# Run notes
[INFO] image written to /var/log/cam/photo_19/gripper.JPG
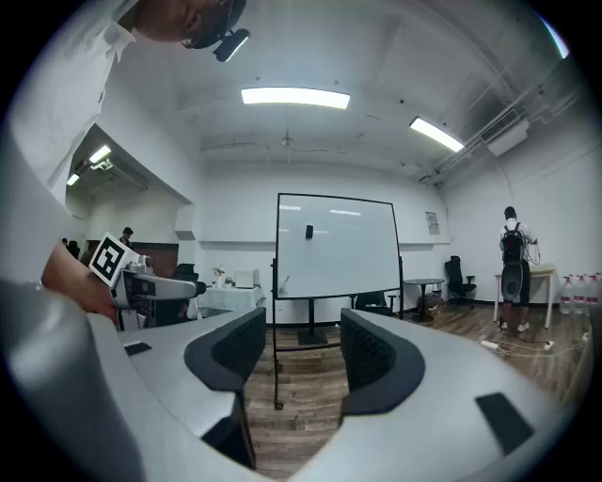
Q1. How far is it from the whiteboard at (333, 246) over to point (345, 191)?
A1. 6.2 feet

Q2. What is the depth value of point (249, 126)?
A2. 6.6 feet

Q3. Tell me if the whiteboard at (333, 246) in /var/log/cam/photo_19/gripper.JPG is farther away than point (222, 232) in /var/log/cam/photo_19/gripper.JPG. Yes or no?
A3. No

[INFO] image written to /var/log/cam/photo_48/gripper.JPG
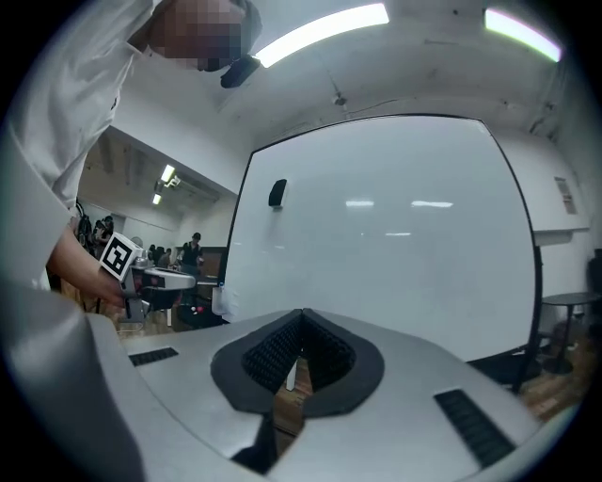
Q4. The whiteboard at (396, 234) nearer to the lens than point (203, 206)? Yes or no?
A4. Yes

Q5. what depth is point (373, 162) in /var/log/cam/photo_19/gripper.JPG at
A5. 8.8 feet

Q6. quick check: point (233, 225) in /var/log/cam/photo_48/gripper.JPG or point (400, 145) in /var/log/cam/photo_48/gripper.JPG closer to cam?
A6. Point (400, 145) in /var/log/cam/photo_48/gripper.JPG

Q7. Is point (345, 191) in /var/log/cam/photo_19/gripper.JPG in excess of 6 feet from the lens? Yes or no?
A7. Yes

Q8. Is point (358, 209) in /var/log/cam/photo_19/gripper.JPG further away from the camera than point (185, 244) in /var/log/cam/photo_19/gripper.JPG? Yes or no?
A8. No

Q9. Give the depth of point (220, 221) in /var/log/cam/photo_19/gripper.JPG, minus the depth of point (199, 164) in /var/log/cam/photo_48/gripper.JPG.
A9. 2.7 feet

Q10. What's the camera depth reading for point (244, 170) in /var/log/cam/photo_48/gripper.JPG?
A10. 7.2 feet

